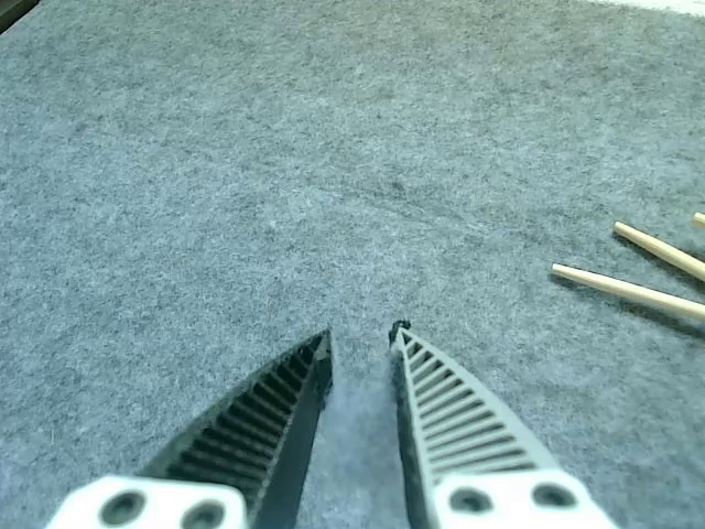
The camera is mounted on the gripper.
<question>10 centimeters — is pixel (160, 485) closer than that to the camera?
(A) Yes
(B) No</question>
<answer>A</answer>
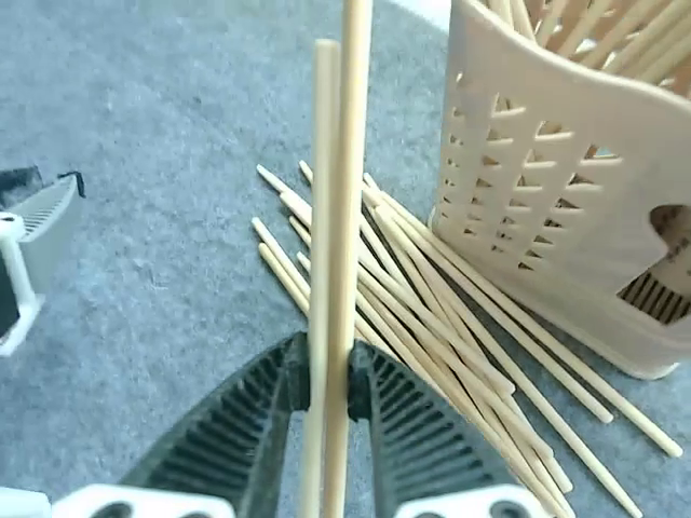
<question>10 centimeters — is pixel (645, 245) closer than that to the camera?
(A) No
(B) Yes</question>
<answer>A</answer>
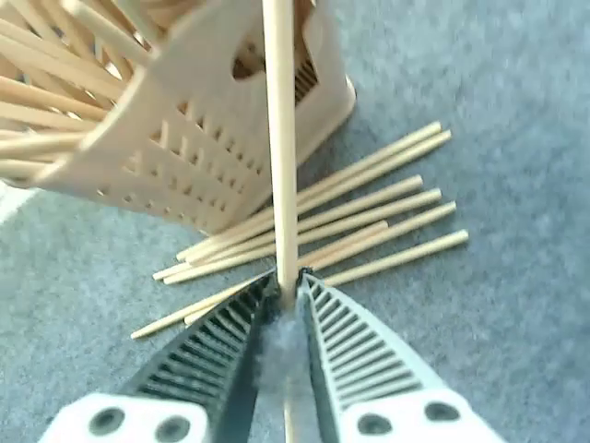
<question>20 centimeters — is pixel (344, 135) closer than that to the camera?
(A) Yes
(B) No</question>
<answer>B</answer>
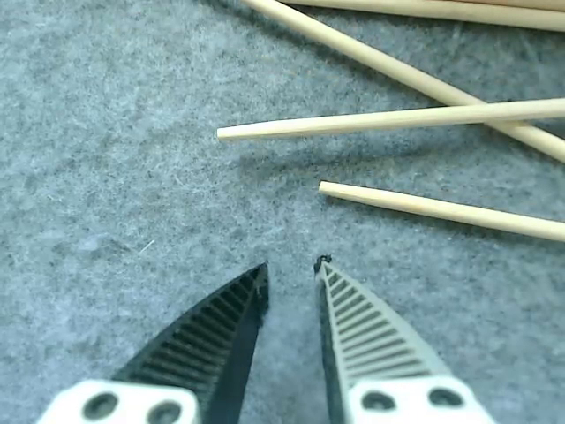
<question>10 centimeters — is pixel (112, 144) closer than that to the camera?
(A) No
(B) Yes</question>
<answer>A</answer>
